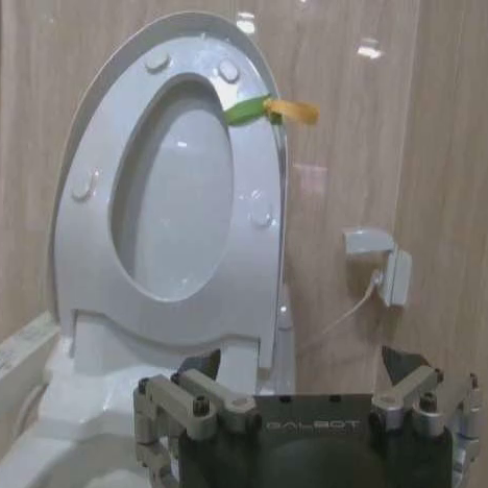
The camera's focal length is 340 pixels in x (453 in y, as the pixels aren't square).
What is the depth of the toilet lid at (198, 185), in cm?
58.4
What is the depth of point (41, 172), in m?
0.897
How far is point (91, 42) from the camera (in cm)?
88.8
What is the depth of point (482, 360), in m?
0.472
